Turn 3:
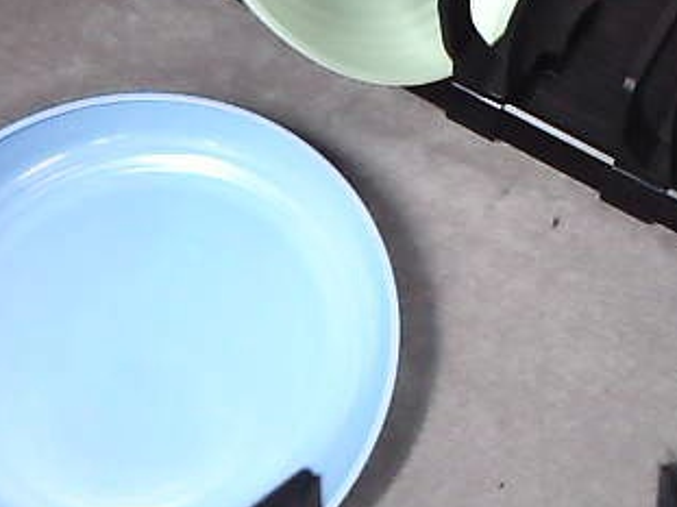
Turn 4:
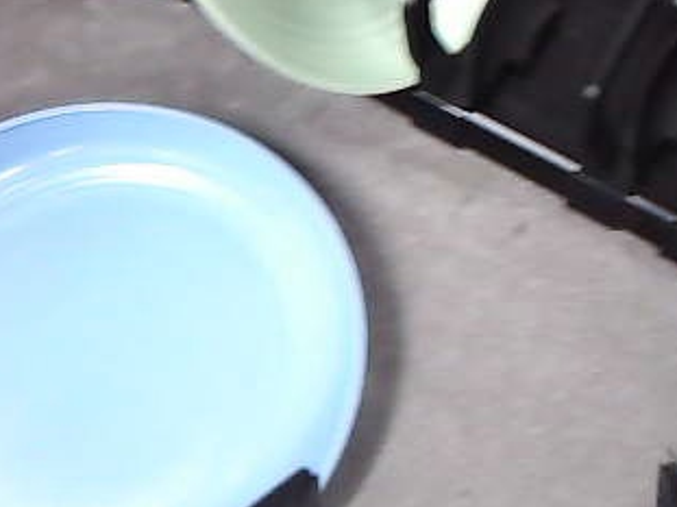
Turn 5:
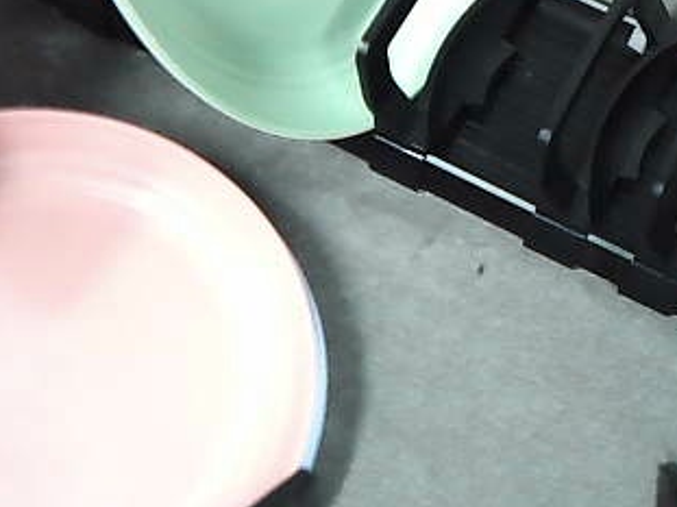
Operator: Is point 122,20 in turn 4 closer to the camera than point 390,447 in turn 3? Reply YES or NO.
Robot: NO
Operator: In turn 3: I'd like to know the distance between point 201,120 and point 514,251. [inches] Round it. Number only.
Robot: 5
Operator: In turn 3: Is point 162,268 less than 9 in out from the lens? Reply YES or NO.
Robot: NO
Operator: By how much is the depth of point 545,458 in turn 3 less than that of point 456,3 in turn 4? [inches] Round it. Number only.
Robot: 2
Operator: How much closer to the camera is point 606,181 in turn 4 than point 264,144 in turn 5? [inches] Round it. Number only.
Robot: 2
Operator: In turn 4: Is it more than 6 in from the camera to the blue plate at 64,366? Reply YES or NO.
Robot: YES
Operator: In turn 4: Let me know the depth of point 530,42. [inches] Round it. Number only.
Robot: 16
